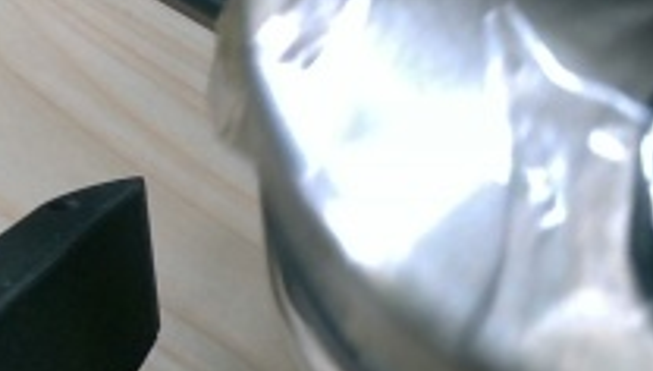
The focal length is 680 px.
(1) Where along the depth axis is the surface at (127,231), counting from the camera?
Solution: Maybe 8.1 cm.
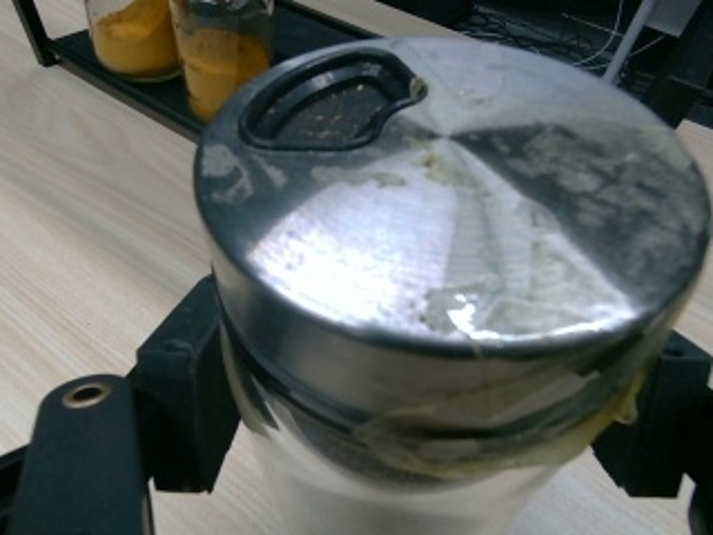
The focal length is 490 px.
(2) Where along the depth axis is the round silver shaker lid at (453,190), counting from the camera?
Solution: Maybe 6.0 cm.
